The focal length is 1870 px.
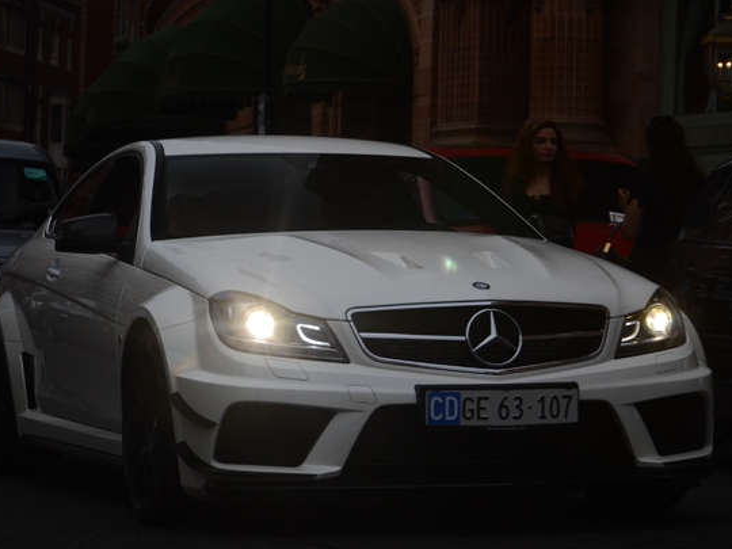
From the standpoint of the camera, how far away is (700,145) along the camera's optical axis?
23.4m

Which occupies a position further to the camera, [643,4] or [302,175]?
[643,4]

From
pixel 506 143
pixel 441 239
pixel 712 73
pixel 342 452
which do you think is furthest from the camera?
pixel 506 143

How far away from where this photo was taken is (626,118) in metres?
25.0

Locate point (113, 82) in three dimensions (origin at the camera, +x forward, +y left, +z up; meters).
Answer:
(42.80, 5.78, 4.40)

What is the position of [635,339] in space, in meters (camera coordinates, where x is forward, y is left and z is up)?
(6.43, -0.92, -0.22)

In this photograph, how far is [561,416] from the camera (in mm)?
6150

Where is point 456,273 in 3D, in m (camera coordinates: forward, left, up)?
(6.42, -0.31, 0.00)

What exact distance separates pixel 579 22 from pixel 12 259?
1706cm

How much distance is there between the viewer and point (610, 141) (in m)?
25.0

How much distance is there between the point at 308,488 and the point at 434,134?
22.0 metres

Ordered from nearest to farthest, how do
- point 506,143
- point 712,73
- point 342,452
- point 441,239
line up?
1. point 342,452
2. point 441,239
3. point 712,73
4. point 506,143

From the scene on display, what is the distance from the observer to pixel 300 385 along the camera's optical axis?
6.02m

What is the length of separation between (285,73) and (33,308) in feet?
73.0

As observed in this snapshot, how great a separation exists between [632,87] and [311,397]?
19.5 metres

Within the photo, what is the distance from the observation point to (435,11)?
95.1ft

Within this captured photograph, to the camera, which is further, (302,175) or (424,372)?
(302,175)

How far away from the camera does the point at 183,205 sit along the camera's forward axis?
291 inches

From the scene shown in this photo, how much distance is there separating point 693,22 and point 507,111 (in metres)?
3.47

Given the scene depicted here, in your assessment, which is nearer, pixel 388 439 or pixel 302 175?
pixel 388 439

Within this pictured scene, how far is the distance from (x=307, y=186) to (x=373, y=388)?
1766mm

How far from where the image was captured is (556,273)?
6.59 m

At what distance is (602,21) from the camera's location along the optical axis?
993 inches
